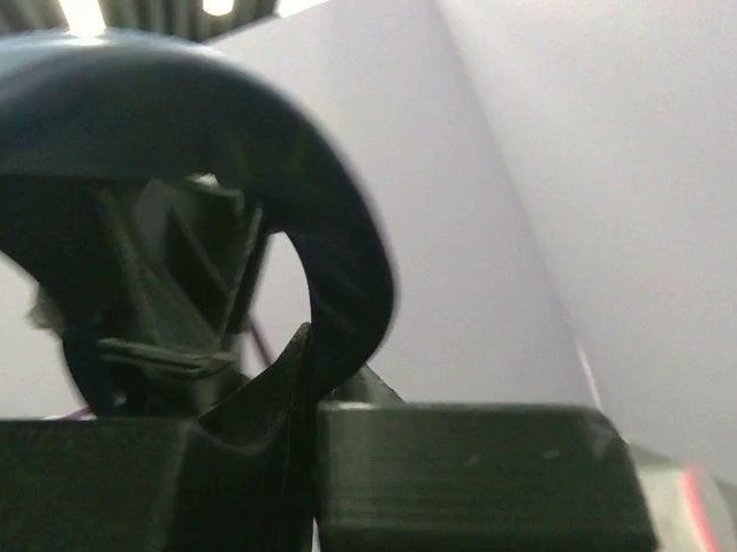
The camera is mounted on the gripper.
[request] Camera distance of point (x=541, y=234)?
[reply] 34.4 in
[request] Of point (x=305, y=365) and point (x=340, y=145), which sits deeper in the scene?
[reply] point (x=340, y=145)
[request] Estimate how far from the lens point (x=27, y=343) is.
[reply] 27.8 in
